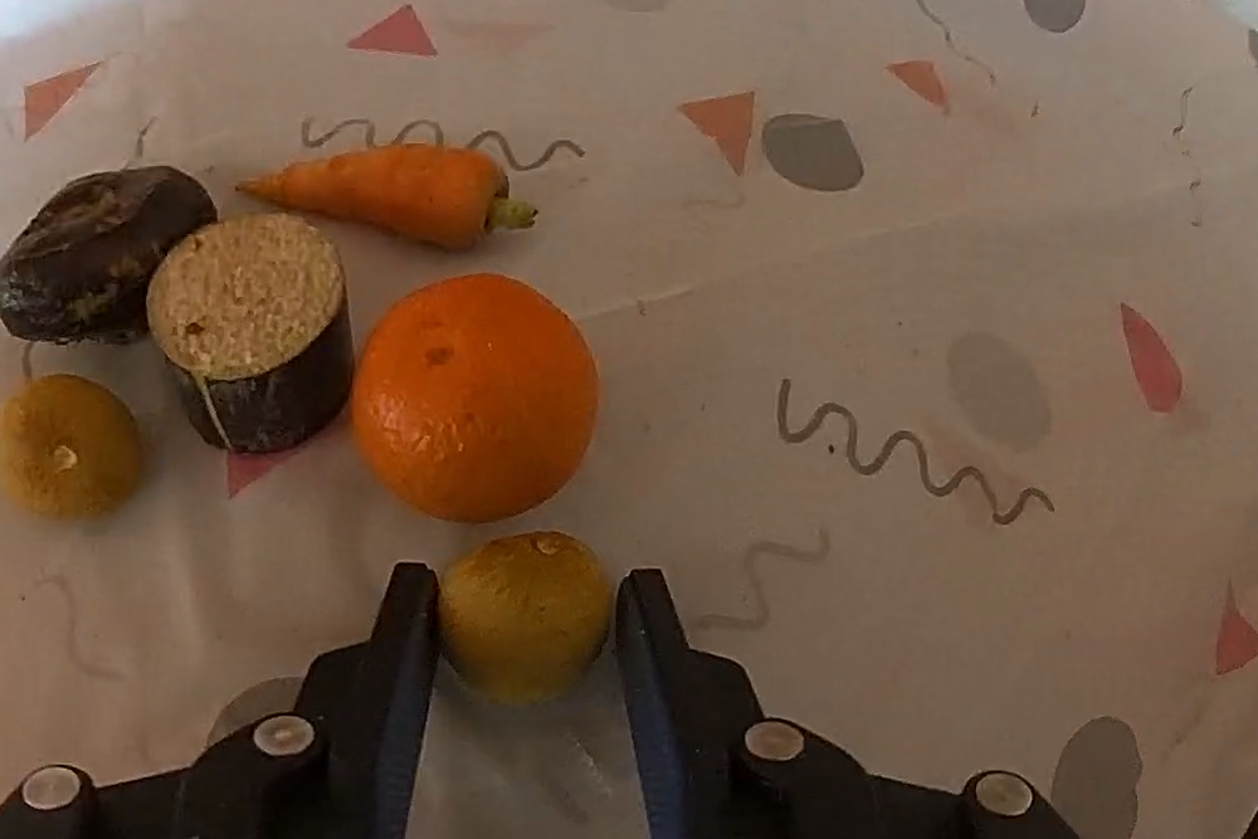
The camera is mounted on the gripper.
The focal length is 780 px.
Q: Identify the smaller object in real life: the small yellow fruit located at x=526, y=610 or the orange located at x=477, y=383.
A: the small yellow fruit
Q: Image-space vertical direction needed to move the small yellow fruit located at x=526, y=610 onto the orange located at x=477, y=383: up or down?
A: up
